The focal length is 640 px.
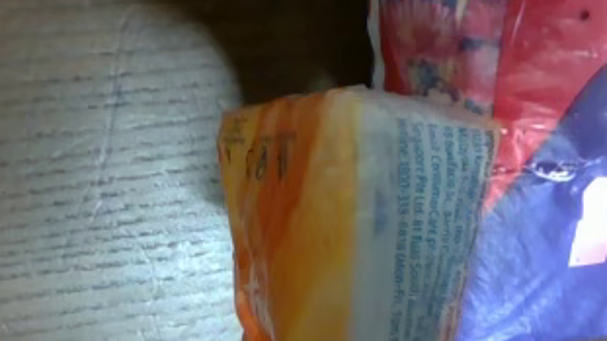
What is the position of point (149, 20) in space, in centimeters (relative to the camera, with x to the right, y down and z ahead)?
(-2.9, -2.9, 12.4)

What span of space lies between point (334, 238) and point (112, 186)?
0.271 ft

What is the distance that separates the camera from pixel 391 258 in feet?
0.222

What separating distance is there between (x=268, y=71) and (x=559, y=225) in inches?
2.63

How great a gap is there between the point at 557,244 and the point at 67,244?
10.2 cm

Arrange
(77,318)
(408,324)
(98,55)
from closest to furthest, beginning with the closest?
(408,324) → (98,55) → (77,318)

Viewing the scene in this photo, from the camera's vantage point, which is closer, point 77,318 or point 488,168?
point 488,168

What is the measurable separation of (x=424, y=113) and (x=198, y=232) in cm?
8.7

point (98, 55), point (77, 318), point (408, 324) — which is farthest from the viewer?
point (77, 318)

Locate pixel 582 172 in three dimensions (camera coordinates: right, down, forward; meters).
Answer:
(0.040, 0.000, 0.087)

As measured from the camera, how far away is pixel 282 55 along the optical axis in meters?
0.131

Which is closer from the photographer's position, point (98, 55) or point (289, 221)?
point (289, 221)

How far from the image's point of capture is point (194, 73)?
0.425 feet

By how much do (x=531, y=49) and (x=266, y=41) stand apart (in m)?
0.063

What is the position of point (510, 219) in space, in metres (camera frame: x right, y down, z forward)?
(0.030, 0.007, 0.091)

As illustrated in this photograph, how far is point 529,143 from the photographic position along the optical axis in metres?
0.085

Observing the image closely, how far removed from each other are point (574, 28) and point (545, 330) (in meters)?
0.053

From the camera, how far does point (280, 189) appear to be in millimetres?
78

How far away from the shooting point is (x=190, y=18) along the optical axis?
0.409 feet

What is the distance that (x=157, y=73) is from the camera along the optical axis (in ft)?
0.421

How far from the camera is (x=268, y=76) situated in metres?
0.133

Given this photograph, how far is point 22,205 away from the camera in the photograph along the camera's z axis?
137 millimetres
